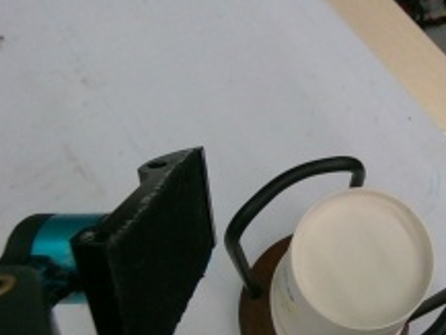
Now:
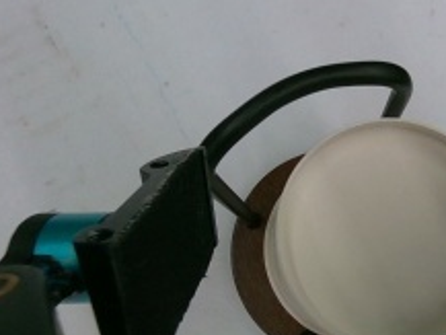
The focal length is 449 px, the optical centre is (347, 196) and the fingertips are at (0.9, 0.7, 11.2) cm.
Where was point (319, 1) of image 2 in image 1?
[289, 119]
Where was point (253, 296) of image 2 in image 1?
out of view
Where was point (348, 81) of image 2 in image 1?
[319, 171]
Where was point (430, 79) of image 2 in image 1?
[381, 168]
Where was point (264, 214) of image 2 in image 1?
[263, 286]
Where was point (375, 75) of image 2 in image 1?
[338, 164]
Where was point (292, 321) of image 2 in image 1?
out of view
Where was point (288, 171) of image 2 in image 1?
[281, 247]
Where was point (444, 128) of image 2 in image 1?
[394, 195]
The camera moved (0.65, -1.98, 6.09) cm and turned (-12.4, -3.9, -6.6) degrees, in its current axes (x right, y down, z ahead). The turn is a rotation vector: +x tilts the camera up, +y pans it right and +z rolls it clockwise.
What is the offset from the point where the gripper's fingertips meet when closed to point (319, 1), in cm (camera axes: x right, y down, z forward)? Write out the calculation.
In image 1: (289, 119)
Lens distortion: small
With the camera's turn undone = (289, 119) rotated by (12.4, 3.9, 6.6) degrees = (333, 9)
Shift in x = 333 - 319 = 14 px
Pixels from centre = 333 - 347 = -14 px
Depth = (focal length * move right - pixels from centre * move ahead) / shift = (449 * 0.65 - (-14) * 6.09) / 14 = (291.85 - (-85.26)) / 14 = 377.11 / 14 = 26.9 cm
Right of the camera = (x - centre x) * depth / focal length = (319 - 347) * 26.9 / 449 = -1.7 cm
Down from the camera = (y - centre y) * depth / focal length = (1 - 196) * 26.9 / 449 = -11.7 cm
Offset = (right, down, depth) - fingertips = (-1.7, -11.7, 26.9) - (0.9, 0.7, 11.2) = (-2.6, -12.4, 15.7) cm
Between the fingers? no
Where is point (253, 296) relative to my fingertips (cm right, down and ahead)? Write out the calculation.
In image 1: out of view, so can't triangulate
Estimated depth ≈ 22.1 cm
Right of the camera = (x - centre x) * depth / focal length = (253 - 347) * 22.1 / 449 = -4.6 cm
Down from the camera = (y - centre y) * depth / focal length = (296 - 196) * 22.1 / 449 = 4.9 cm
Offset = (right, down, depth) - fingertips = (-4.6, 4.9, 22.1) - (0.9, 0.7, 11.2) = (-5.5, 4.2, 10.9) cm
Between the fingers? no
